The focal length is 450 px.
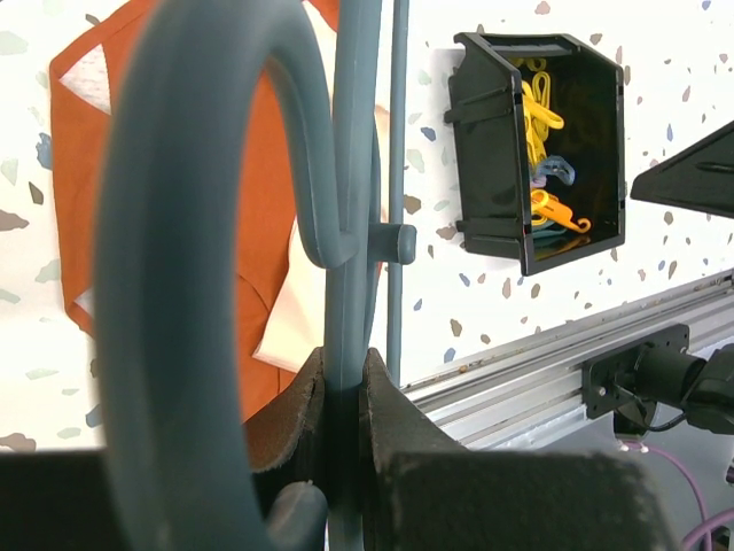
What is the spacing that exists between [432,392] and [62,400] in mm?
275

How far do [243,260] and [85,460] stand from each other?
276 millimetres

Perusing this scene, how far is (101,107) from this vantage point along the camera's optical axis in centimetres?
25.2

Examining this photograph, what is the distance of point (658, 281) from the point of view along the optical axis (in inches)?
21.65

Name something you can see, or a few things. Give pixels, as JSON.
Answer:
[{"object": "grey-blue hanger", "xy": [349, 230]}]

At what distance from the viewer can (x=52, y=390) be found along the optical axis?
26.0cm

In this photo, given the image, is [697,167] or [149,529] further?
[697,167]

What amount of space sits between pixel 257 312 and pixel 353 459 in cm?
21.9

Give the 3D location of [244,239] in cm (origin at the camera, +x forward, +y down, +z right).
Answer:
(29.8, -2.7, -8.6)

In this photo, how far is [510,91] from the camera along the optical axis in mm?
296

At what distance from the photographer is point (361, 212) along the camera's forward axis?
0.352ft

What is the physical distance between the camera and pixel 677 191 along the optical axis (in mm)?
243

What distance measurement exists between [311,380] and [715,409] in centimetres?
47.6

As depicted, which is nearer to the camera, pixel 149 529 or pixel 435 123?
pixel 149 529

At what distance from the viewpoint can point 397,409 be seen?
0.09 m

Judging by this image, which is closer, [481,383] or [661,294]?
[481,383]

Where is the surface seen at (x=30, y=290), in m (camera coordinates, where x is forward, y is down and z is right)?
(0.249, 0.007, -0.194)

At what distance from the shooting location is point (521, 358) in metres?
0.45
